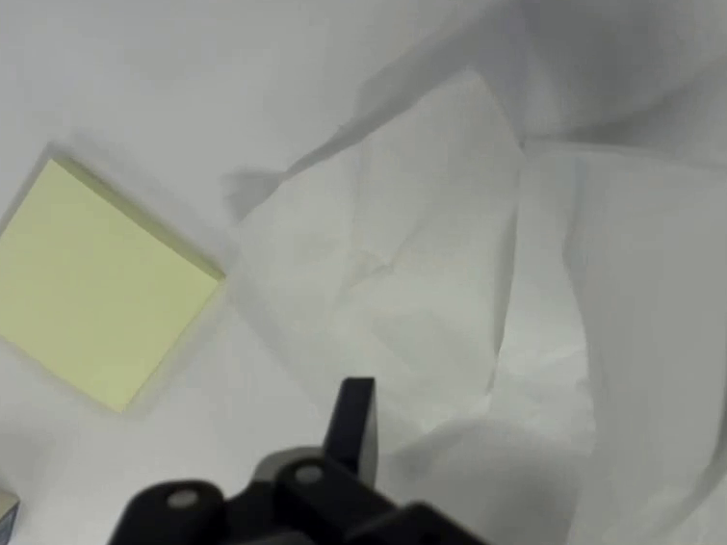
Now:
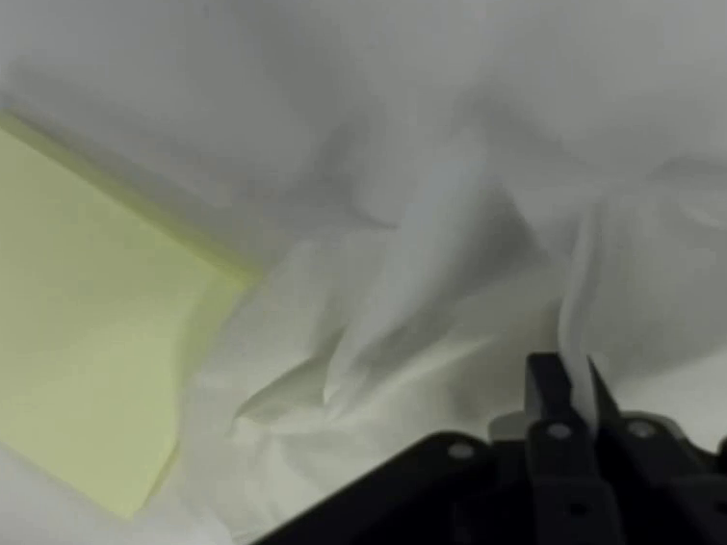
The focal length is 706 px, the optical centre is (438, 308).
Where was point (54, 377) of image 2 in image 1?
[76, 322]
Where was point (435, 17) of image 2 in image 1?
[333, 142]
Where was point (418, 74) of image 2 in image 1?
[321, 171]
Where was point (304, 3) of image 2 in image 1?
[259, 124]
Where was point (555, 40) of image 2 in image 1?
[399, 164]
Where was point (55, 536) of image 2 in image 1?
[54, 426]
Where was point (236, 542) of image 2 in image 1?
[179, 437]
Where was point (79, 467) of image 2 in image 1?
[83, 380]
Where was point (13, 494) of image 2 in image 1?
[30, 395]
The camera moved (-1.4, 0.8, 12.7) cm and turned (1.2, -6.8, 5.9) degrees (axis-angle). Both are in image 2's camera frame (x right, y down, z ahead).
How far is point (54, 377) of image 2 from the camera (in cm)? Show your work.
Match in image 1: (76, 322)
Lens distortion: small
Corrected for the turn = (76, 322) rotated by (-1.2, 6.8, -5.9) degrees = (180, 367)
Parallax in x = 180 - 54 = 126 px
Pixels from centre = 180 - 438 = -258 px
Depth = (focal length × move right - pixels from centre × move ahead) / parallax = (706 × (-1.4) - (-258) × 12.7) / 126 = (-988.4 - (-3276.6)) / 126 = 2288.2 / 126 = 18.2 cm
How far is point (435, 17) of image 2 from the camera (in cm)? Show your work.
Match in image 1: (333, 142)
Lens distortion: small
Corrected for the turn = (333, 142) rotated by (-1.2, 6.8, -5.9) degrees = (402, 167)
Parallax in y = 167 - 17 = 150 px
Pixels from centre = 167 - 308 = -141 px
Depth = (focal length × move down - pixels from centre × move ahead) / parallax = (706 × 0.8 - (-141) × 12.7) / 150 = (564.8 - (-1790.7)) / 150 = 2355.5 / 150 = 15.7 cm
